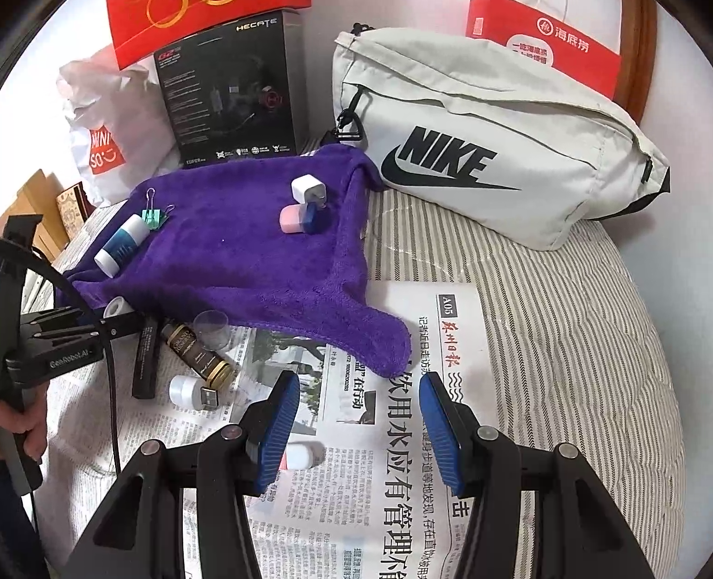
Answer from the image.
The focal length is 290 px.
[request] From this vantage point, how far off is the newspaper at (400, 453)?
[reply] Approximately 14.7 cm.
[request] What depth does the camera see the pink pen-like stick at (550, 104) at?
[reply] Not in view.
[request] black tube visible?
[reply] Yes.
